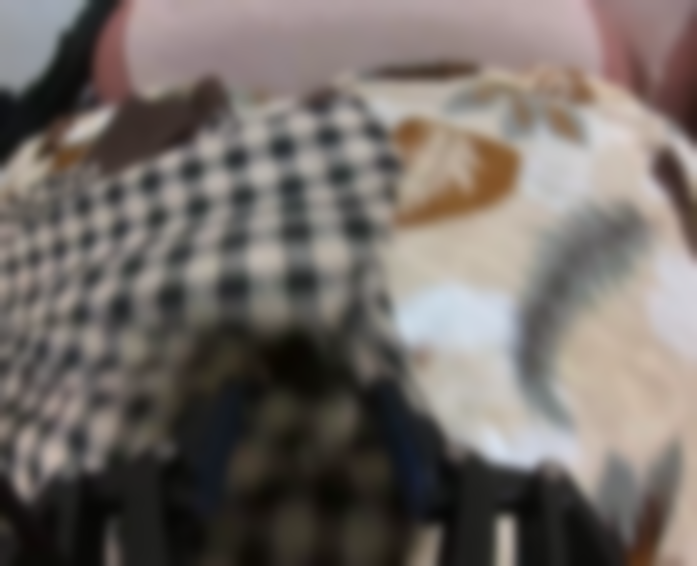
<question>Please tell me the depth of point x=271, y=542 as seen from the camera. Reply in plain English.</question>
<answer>The camera depth at point x=271, y=542 is 0.086 m.</answer>
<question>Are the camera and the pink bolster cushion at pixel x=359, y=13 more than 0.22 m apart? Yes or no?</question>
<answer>Yes</answer>
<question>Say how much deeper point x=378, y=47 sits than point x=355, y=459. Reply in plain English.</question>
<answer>From the camera, point x=378, y=47 is more distant than point x=355, y=459 by 0.208 m.</answer>
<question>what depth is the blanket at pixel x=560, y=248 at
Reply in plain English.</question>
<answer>The blanket at pixel x=560, y=248 is at a depth of 0.180 m.</answer>
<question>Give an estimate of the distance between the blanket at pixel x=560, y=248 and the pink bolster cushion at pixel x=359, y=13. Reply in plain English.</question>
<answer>The actual distance between the blanket at pixel x=560, y=248 and the pink bolster cushion at pixel x=359, y=13 is close to 0.318 m.</answer>
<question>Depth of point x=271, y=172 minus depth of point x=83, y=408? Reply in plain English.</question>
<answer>The distance from the camera to point x=271, y=172 exceeds that to point x=83, y=408 by 0.068 m.</answer>
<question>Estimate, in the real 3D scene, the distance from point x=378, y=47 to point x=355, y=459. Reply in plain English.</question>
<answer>The vector from point x=378, y=47 to point x=355, y=459 has a length of 0.386 m.</answer>
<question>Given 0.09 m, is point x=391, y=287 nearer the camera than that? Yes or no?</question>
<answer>No</answer>
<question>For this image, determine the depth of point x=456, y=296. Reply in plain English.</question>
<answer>The distance between the lens and point x=456, y=296 is 0.163 m.</answer>
